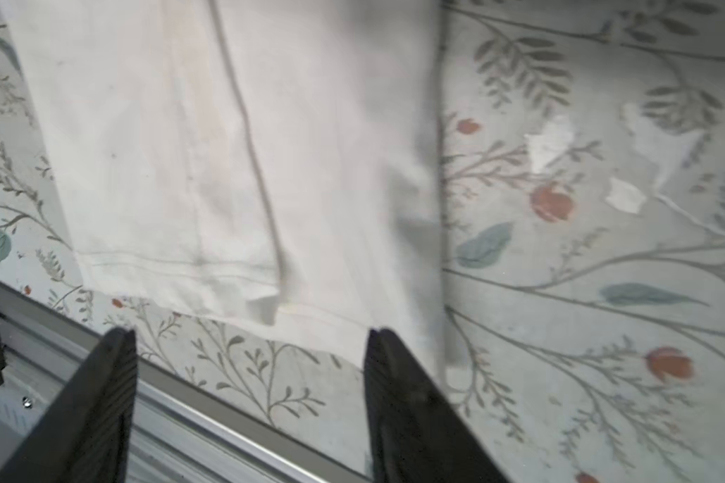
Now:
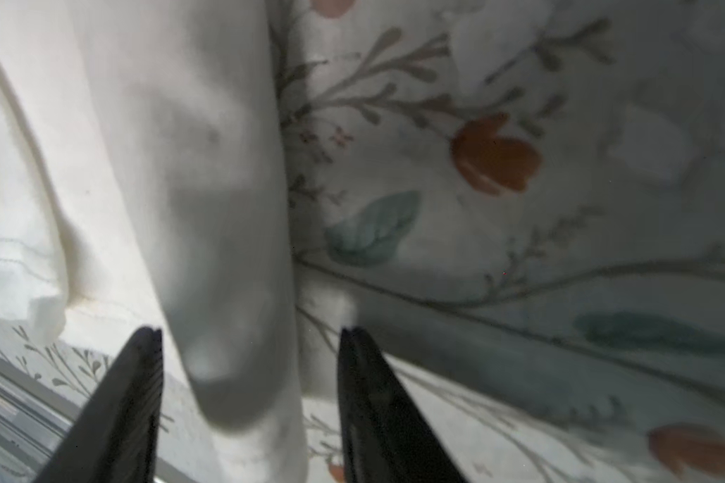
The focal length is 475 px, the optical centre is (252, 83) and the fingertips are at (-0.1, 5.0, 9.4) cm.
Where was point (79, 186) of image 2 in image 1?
[296, 224]
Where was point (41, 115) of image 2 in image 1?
[274, 179]
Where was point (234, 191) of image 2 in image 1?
[424, 221]
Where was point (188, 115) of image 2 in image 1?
[404, 179]
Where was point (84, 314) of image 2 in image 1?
[281, 313]
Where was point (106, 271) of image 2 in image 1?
[305, 281]
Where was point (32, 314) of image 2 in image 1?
[249, 310]
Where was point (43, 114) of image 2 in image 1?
[276, 179]
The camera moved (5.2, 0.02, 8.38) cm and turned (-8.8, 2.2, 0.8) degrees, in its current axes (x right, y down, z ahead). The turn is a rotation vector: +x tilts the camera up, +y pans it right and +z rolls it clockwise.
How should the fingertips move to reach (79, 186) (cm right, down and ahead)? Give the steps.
In image 1: (296, 224)
Lens distortion: small
Corrected for the turn = (296, 224) rotated by (8.8, -2.2, -0.8) degrees = (278, 147)
Shift in x = 278 - 79 = 199 px
Pixels from centre = 278 - 252 = 26 px
Depth = (focal length * move right - pixels from centre * move ahead) / shift = (475 * 5.2 - 26 * 8.38) / 199 = (2470 - 217.88) / 199 = 2252.12 / 199 = 11.3 cm
Right of the camera ~ -4.1 cm
Down from the camera ~ 2.3 cm
From the fingertips = (right, down, depth) - fingertips = (-4.1, 2.3, 11.3) - (-0.1, 5.0, 9.4) = (-4.0, -2.7, 1.9) cm
Between the fingers? no
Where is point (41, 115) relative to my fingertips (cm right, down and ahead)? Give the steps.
In image 1: (274, 179)
Lens distortion: small
Corrected for the turn = (274, 179) rotated by (8.8, -2.2, -0.8) degrees = (256, 105)
Shift in x = 256 - 41 = 215 px
Pixels from centre = 256 - 252 = 4 px
Depth = (focal length * move right - pixels from centre * move ahead) / shift = (475 * 5.2 - 4 * 8.38) / 215 = (2470 - 33.52) / 215 = 2436.48 / 215 = 11.3 cm
Right of the camera = (x - centre x) * depth / focal length = (41 - 252) * 11.3 / 475 = -5.0 cm
Down from the camera = (y - centre y) * depth / focal length = (115 - 83) * 11.3 / 475 = 0.8 cm
From the fingertips = (right, down, depth) - fingertips = (-5.0, 0.8, 11.3) - (-0.1, 5.0, 9.4) = (-4.9, -4.2, 1.9) cm
Between the fingers? no
